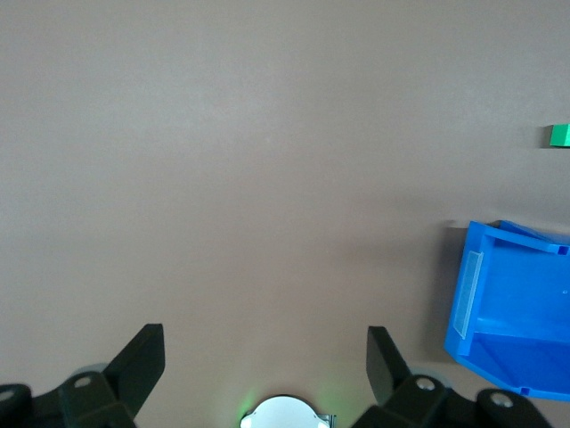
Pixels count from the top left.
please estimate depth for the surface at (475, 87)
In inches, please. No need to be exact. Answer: 22 in from the camera.
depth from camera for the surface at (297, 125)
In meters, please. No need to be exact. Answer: Around 0.60 m.
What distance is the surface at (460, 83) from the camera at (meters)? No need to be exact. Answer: 0.57 m from the camera.
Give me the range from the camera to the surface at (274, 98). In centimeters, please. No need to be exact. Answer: Maybe 60 cm.
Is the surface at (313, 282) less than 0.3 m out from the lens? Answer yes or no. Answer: No.
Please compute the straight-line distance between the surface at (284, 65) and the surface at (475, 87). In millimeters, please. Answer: Approximately 320 mm.
